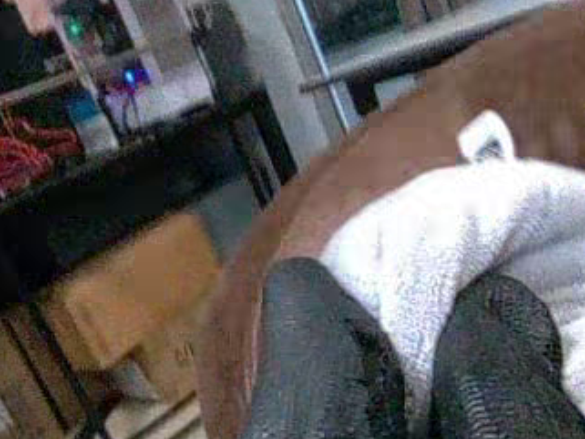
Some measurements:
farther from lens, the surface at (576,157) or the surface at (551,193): The surface at (576,157).
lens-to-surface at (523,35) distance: 27.4 inches.
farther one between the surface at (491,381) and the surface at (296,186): The surface at (296,186).
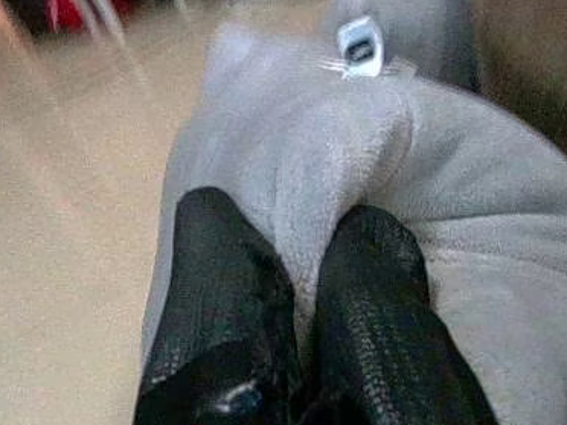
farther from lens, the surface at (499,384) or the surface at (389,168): The surface at (389,168).
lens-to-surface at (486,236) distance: 4.2 inches.
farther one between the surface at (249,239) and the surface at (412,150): The surface at (412,150).
